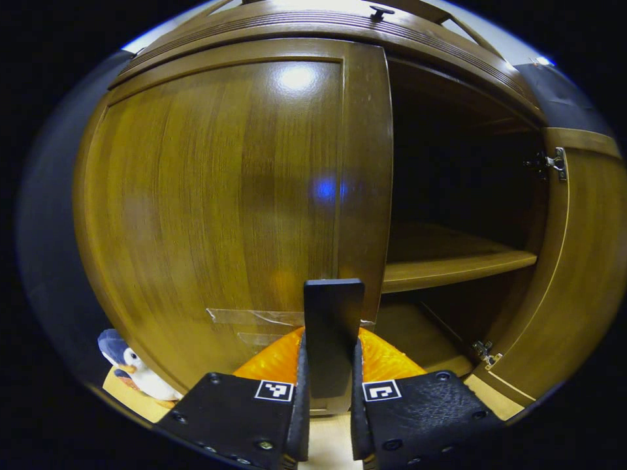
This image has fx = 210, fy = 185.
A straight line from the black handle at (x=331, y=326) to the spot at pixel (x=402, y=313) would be 436 millimeters long.
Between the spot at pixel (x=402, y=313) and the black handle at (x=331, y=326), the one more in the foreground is the black handle at (x=331, y=326).
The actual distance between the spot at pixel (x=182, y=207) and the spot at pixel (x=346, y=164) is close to 106 millimeters.
